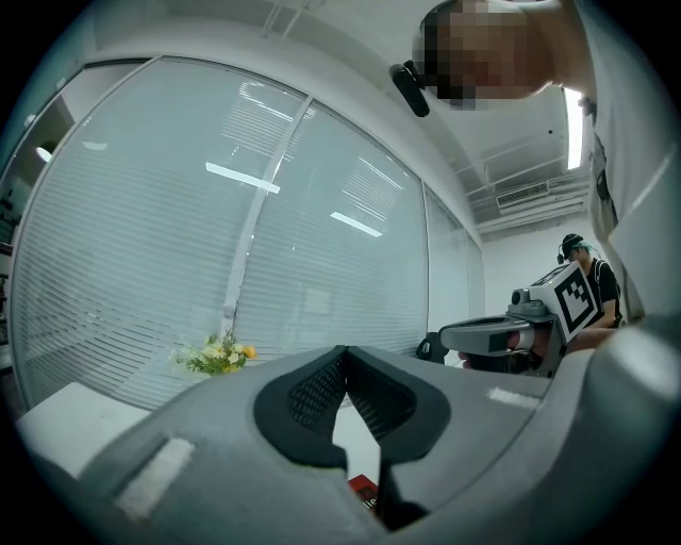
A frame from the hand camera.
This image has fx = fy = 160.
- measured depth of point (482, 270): 218.4 centimetres
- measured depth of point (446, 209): 149.1 centimetres
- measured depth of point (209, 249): 40.4 centimetres
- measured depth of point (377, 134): 97.3 centimetres
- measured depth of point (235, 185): 46.0 centimetres
